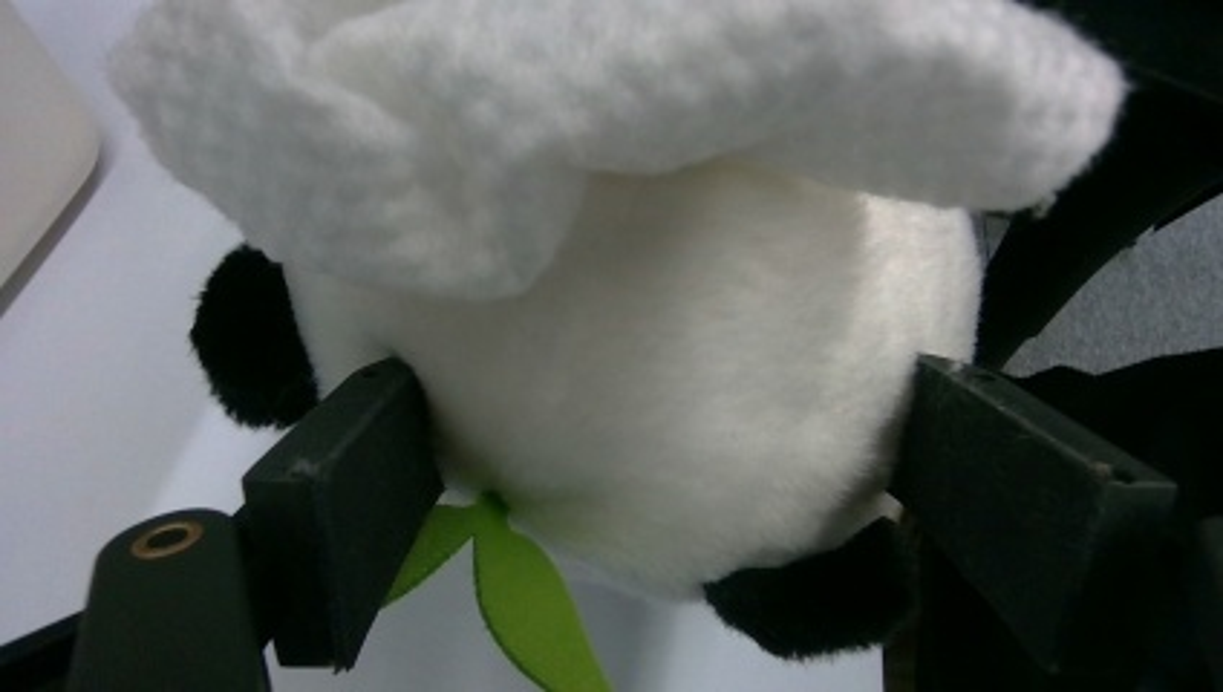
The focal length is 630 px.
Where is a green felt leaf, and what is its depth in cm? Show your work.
Location: (529, 609)
Opposite edges: (490, 622), (564, 585)
Apparent span = sqrt((564 - 490)**2 + (622 - 585)**2) = 83 px
Real span ~ 1.2 cm
Depth = focal length * real span / apparent span = 630 * 1.2 / 83 = 9.1 cm
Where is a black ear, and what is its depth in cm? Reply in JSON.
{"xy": [817, 606], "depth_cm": 8.6}
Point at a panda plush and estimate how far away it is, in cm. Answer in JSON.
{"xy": [610, 206], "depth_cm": 7.3}
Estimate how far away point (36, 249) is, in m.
0.236
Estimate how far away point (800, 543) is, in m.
0.088
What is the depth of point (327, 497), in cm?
6.3
